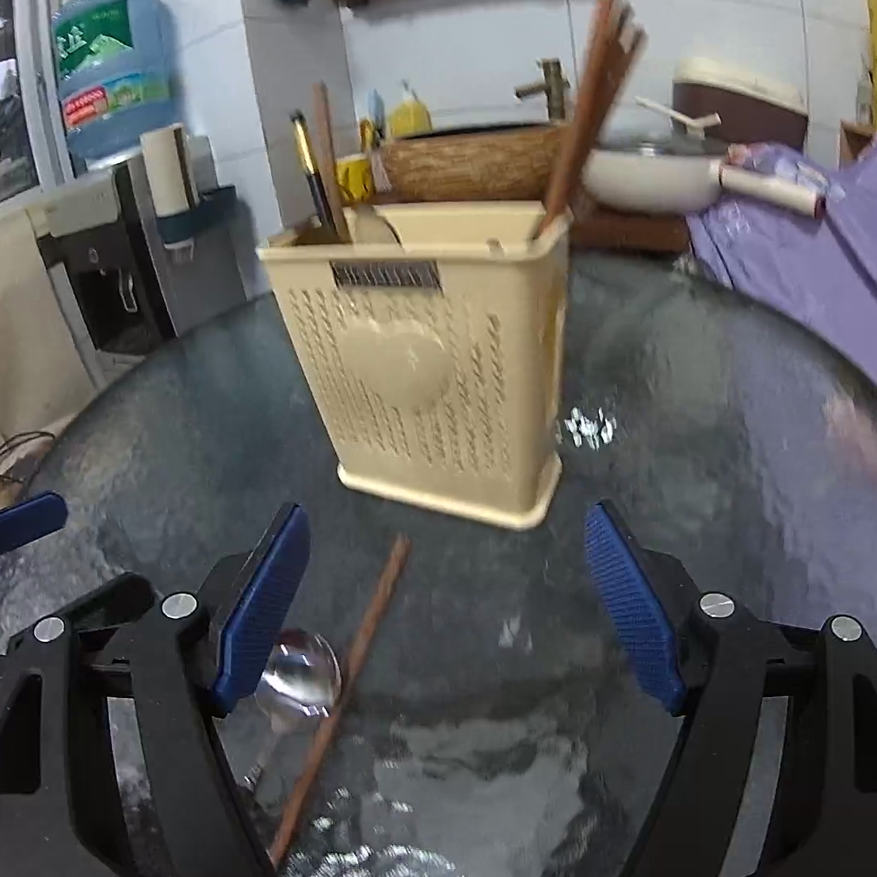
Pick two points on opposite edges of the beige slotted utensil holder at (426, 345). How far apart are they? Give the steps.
Physical span: about 17.1 cm
Opposite edges: (412, 205), (412, 504)
Span in the image = 504 - 205 = 299 px
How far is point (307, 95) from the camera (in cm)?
97.7
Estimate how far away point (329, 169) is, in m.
0.260
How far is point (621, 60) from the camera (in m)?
0.176
